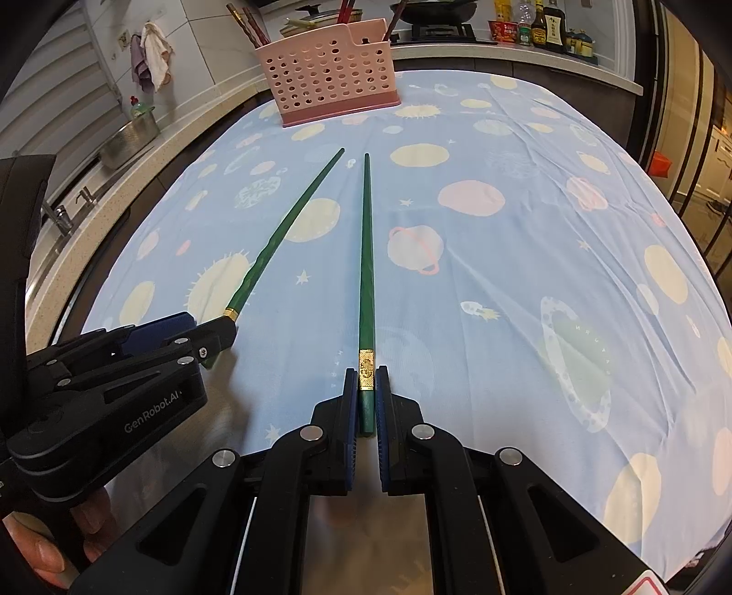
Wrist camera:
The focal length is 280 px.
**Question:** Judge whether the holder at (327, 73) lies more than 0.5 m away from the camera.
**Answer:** No

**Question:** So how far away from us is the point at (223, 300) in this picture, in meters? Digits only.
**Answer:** 0.175

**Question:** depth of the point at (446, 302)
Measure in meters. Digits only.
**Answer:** 0.142

